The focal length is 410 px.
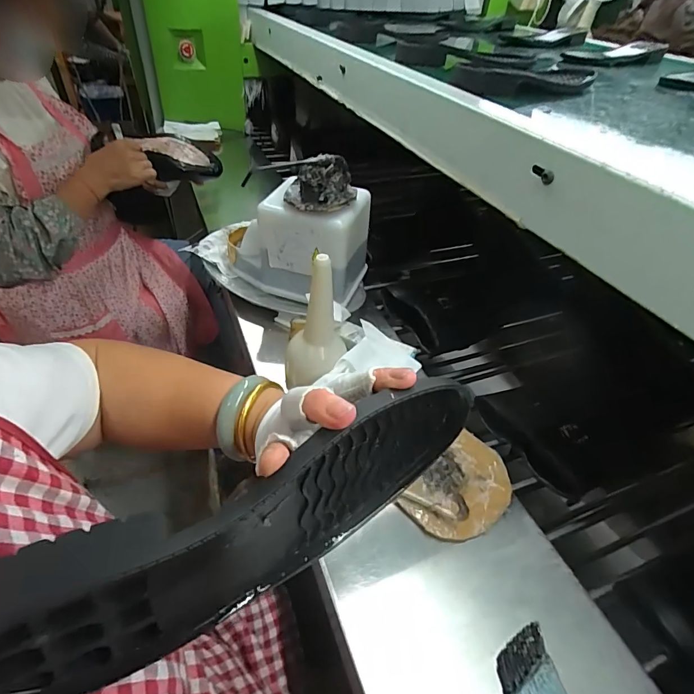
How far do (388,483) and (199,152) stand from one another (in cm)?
86.5

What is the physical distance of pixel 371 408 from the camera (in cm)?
20.7

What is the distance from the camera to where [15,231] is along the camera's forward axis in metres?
0.625

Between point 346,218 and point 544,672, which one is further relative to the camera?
point 346,218

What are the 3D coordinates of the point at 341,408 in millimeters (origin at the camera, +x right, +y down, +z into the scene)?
(-3, 29, 195)

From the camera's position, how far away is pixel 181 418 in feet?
1.096

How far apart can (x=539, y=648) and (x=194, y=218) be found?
1.207 metres

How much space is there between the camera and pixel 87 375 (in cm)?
32.8

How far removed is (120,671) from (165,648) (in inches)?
0.73

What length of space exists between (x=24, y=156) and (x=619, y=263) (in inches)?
36.15

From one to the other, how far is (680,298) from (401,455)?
9.83 inches

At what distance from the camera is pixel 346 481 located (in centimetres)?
23.3

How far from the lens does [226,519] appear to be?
0.170m

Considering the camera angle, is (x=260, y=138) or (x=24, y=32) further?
(x=260, y=138)

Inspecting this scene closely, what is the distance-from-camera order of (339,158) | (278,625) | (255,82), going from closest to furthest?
(278,625) < (339,158) < (255,82)

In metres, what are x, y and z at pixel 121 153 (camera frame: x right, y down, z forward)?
(-0.427, -0.365, 0.737)

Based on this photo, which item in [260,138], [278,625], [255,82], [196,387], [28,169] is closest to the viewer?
[196,387]

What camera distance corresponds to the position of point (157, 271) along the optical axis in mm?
993

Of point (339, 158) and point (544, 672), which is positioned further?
point (339, 158)

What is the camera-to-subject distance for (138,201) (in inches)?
43.23

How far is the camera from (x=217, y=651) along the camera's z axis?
1.295 ft

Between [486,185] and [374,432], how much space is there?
423 mm

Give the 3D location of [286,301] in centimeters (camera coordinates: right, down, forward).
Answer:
(-10.8, -7.9, 70.2)
